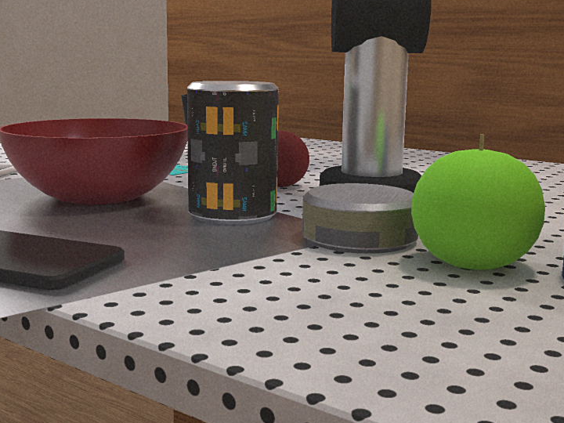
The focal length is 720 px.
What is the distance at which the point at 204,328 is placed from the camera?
36.2 centimetres

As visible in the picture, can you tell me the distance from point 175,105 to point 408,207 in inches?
34.17

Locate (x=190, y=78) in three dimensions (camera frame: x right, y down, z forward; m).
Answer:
(-0.161, -0.234, 1.269)

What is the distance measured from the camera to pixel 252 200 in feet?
1.87

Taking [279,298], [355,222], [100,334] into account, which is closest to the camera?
[100,334]

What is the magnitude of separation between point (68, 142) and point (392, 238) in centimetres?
27.2

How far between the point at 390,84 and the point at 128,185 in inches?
9.34

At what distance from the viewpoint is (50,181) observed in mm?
607

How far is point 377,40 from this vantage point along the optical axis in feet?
1.89

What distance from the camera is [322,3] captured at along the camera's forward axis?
1088 millimetres

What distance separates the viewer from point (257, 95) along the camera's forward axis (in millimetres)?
555

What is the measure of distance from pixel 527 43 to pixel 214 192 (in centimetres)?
54.8

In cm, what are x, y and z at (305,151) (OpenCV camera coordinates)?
(2.3, -6.0, 71.8)

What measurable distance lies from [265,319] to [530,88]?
679mm

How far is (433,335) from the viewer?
359 millimetres

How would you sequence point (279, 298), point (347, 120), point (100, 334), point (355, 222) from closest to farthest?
1. point (100, 334)
2. point (279, 298)
3. point (355, 222)
4. point (347, 120)

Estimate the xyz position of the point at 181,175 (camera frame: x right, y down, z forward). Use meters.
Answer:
(-0.111, -0.040, 0.798)

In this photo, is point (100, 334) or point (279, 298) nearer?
point (100, 334)

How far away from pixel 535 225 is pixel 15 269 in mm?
312

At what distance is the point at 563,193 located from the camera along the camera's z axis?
73.0cm

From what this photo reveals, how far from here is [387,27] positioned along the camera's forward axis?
1.865 ft
